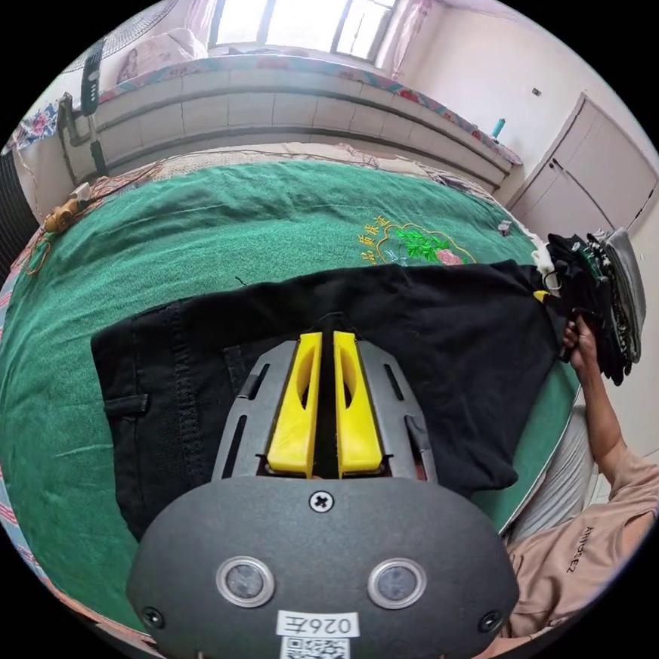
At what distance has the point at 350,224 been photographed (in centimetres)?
33.4

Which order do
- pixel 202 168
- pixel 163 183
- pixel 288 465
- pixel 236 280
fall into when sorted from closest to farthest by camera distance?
pixel 288 465 → pixel 236 280 → pixel 163 183 → pixel 202 168

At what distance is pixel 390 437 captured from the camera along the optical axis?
67 millimetres

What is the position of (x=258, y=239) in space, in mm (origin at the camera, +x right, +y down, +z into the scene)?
(-97, -124, 270)

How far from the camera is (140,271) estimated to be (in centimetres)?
20.9

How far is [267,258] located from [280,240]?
0.042 m

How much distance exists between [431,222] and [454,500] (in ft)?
1.630

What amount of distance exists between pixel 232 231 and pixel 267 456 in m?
0.307

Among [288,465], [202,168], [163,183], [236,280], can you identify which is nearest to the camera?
[288,465]

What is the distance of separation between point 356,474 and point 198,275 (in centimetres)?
25.8

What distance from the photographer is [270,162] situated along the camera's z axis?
36.3cm

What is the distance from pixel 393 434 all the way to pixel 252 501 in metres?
0.051

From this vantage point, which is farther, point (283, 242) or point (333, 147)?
point (333, 147)

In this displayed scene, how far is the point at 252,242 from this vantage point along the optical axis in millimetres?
265

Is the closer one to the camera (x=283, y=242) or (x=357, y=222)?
(x=283, y=242)

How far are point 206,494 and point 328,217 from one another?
373 millimetres

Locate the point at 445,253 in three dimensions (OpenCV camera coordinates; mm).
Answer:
(222, -147, 360)

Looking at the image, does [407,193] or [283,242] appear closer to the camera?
[283,242]

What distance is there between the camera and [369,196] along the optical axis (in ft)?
1.227

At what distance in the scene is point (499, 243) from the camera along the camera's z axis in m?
0.486

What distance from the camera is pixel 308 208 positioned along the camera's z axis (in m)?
0.329

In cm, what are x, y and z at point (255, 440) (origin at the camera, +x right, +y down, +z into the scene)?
(-2.5, 3.8, 6.4)

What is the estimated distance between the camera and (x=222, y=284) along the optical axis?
0.221 meters
